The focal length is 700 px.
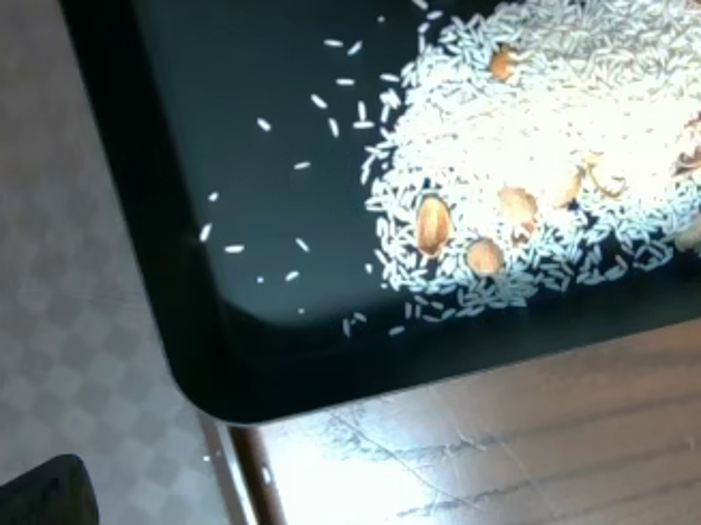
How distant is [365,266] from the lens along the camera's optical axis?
261 mm

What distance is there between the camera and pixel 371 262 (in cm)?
26.0

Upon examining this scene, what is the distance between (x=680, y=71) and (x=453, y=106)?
3.20 inches

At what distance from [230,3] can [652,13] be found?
15.1cm

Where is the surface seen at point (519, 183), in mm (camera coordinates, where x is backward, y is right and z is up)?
(-250, 62, 29)

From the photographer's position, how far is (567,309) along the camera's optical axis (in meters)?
0.25

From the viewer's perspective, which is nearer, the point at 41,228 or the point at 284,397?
the point at 284,397

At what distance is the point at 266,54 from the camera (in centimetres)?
25.3

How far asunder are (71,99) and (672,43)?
8.55 inches

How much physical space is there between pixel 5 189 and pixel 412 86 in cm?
15.5

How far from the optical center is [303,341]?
0.27 metres

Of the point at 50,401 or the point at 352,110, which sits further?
the point at 50,401

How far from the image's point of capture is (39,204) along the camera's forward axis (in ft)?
0.88

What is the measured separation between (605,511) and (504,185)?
13.7cm

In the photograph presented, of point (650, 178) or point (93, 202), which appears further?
point (93, 202)

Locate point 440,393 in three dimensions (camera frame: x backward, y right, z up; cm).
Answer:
(-26.8, 3.5, -5.1)

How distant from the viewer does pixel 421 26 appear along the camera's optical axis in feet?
0.81

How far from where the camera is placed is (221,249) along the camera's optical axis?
26.4 cm

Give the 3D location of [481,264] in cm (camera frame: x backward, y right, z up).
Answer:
(-25.6, 4.9, -0.1)

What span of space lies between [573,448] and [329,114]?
15.9cm

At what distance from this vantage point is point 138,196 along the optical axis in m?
0.24
